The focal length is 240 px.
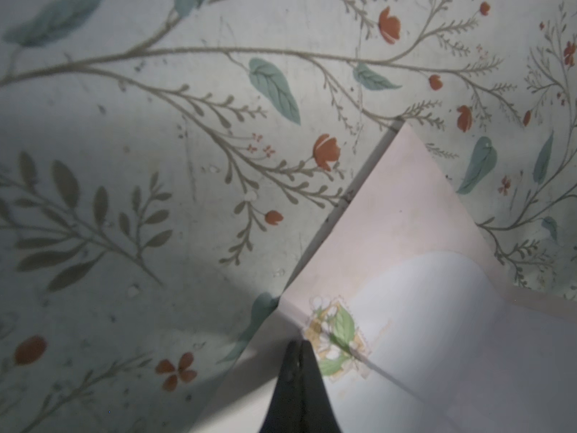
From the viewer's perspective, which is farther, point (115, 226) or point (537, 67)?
point (537, 67)

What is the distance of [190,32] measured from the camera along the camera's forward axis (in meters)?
0.073

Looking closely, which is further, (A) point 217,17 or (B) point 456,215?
(B) point 456,215

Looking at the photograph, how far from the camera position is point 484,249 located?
0.132m

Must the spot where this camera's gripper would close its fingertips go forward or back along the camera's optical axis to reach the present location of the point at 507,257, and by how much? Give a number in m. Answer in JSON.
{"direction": "forward", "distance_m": 0.047}

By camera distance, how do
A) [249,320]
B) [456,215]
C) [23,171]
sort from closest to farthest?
1. [23,171]
2. [249,320]
3. [456,215]

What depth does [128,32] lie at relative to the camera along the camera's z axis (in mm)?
68

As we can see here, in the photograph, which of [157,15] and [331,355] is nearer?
[157,15]

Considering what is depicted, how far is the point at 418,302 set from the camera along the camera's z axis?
118 mm

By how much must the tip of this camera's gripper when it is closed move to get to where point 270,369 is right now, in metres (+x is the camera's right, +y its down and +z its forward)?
(-0.010, 0.005, 0.001)

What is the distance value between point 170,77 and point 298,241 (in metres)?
0.064

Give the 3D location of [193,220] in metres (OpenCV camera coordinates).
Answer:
(-0.030, 0.001, 0.079)

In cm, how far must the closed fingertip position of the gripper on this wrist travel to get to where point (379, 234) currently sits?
5.8

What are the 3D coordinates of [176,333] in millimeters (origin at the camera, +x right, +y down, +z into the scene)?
(-37, 36, 81)

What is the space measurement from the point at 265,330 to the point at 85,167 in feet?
0.244

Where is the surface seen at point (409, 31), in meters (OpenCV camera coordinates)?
(0.050, -0.071, 0.098)

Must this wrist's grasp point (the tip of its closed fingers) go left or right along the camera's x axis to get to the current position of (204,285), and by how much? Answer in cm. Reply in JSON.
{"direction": "left", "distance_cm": 3.1}

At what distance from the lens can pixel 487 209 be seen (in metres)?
0.129

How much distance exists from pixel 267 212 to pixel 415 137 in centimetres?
7.4

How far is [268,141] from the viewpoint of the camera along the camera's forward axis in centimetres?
8.4

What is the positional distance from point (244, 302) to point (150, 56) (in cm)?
7.7

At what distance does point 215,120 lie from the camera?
78 mm

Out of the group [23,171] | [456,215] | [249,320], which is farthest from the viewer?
[456,215]

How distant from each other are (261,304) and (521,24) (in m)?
0.182

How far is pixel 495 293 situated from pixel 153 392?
18.0 centimetres

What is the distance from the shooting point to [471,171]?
4.75 inches

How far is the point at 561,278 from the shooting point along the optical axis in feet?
0.548
